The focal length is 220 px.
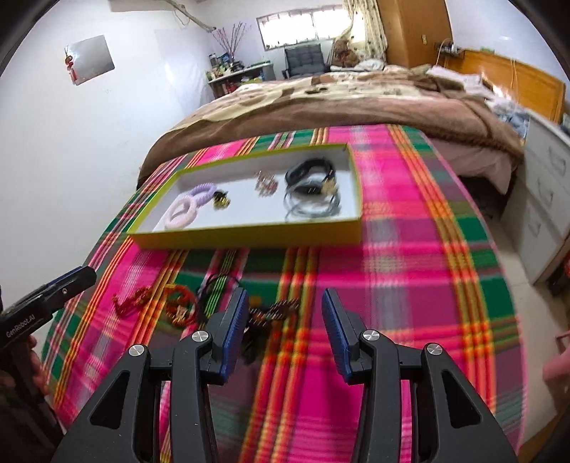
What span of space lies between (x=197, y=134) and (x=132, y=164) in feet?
3.290

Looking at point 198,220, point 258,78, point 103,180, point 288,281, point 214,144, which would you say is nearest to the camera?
point 288,281

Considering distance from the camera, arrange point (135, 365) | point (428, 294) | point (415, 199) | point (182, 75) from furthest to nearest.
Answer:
1. point (182, 75)
2. point (415, 199)
3. point (428, 294)
4. point (135, 365)

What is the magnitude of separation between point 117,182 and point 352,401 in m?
1.744

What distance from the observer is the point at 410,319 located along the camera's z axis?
12.9 cm

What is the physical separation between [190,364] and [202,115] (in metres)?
1.109

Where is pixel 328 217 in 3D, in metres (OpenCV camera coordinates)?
(0.045, -0.022, 0.214)

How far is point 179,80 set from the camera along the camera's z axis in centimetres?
164.3

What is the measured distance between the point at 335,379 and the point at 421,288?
93 millimetres

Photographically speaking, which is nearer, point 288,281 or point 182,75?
point 288,281

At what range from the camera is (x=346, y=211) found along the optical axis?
8.45 inches

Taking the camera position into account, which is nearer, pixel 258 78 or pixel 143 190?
pixel 143 190

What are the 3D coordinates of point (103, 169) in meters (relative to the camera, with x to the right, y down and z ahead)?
(-1.243, -0.483, 1.077)

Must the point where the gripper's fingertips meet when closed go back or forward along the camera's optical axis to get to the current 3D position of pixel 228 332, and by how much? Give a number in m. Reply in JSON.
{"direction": "back", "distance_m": 0.047}

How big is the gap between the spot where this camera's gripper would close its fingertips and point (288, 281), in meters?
0.048

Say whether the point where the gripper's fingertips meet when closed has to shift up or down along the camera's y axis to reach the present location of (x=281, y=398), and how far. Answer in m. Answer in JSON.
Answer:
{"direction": "down", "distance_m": 0.066}

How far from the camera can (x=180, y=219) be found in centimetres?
26.4

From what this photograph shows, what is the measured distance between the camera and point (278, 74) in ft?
7.397

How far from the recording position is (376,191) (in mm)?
228

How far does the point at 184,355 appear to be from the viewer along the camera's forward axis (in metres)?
0.064

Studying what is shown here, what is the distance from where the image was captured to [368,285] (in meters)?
0.157

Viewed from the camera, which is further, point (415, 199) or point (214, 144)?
point (214, 144)

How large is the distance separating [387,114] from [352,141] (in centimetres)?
42.4

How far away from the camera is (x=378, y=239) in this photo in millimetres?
183

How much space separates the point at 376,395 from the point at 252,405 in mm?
103

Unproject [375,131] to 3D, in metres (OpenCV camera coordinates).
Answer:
(0.166, -0.193, 0.337)

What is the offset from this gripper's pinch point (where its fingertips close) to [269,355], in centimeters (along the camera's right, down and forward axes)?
(-1.1, 4.4, 0.8)
